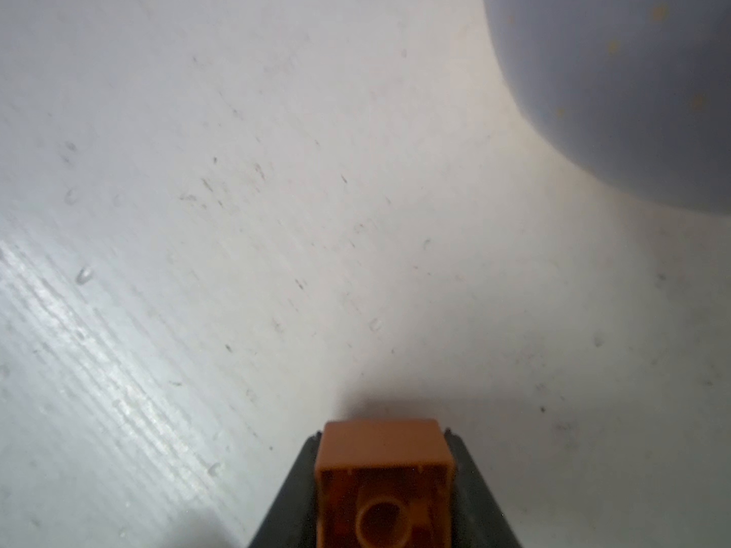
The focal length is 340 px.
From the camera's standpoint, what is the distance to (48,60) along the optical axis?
9.6 centimetres

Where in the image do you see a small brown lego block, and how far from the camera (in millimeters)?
(386, 485), 86 millimeters

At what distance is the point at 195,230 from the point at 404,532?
0.093m

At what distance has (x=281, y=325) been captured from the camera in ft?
0.341

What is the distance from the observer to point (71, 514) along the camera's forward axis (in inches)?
4.20

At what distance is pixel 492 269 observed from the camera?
10.5 cm

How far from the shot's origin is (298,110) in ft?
0.324

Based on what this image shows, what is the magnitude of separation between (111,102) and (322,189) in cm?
6.2

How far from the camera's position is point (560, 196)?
0.104m

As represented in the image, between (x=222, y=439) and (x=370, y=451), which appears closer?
(x=370, y=451)

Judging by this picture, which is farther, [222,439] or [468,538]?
[222,439]

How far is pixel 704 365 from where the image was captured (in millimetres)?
110

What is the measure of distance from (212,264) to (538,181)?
0.101 metres

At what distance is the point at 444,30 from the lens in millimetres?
99

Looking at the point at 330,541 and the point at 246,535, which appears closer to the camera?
the point at 330,541

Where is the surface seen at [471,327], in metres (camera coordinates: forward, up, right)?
(0.107, -0.015, 0.033)

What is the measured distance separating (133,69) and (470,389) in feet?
0.432

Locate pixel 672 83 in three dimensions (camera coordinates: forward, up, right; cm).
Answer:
(4.1, 2.3, 3.9)
